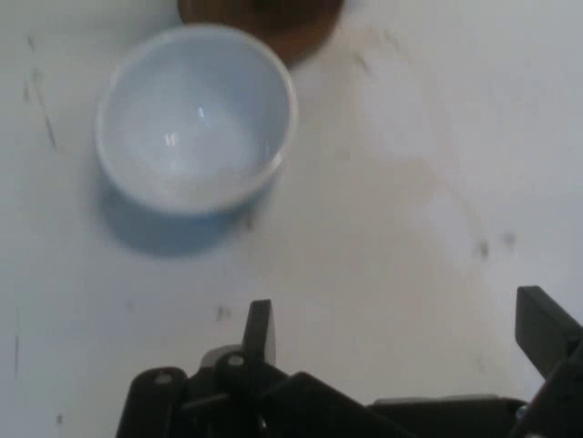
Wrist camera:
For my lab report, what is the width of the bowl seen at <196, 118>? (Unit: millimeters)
138 mm.
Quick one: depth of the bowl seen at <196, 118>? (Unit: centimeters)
45.4 cm.
